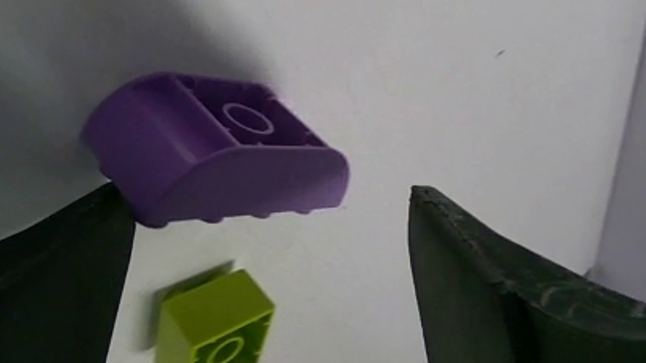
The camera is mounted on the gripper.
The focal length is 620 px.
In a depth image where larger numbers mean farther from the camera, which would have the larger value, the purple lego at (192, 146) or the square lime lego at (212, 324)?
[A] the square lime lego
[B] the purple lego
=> [A] the square lime lego
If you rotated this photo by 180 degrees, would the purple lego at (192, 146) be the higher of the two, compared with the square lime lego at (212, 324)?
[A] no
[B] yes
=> [A] no
